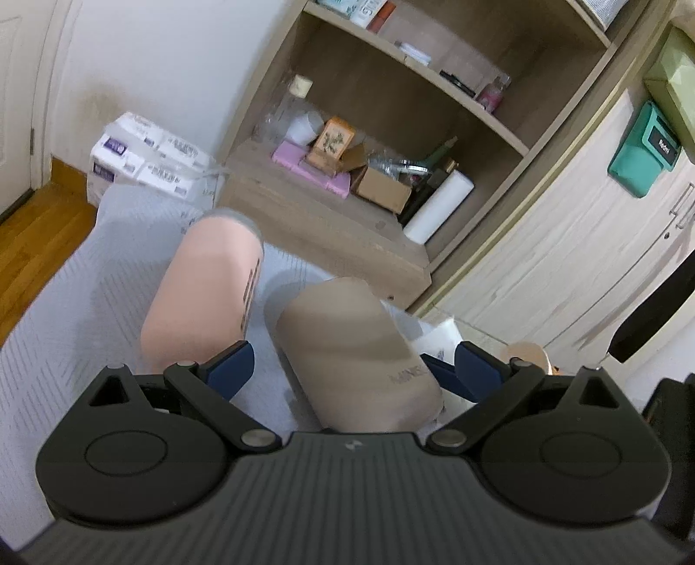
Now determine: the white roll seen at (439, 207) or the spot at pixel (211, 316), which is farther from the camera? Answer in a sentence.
The white roll seen at (439, 207) lies farther out.
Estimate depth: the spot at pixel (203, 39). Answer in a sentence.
It's roughly 64.4 cm from the lens.
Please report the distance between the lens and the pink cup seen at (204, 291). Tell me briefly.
16.1 cm or so.
